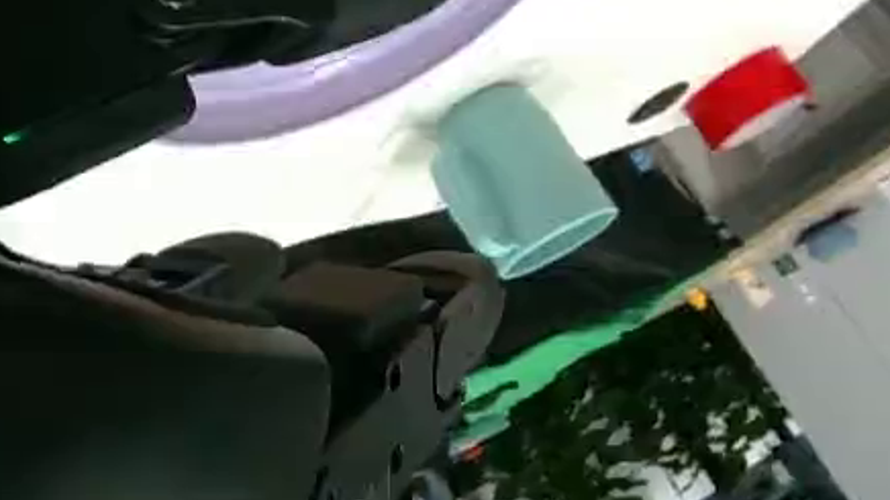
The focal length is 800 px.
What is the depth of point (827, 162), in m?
1.847
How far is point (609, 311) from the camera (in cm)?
96.2
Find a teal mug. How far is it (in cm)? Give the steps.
Pixel: (517, 188)
Edge pixels: (458, 105), (564, 255)
Span in the image = √((564 - 458)² + (255 - 105)²) = 184 px
Real span ≈ 10.8 cm
Distance = focal length × real span / span in the image = 800 × 10.8 / 184 = 47.0 cm
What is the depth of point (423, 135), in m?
0.493
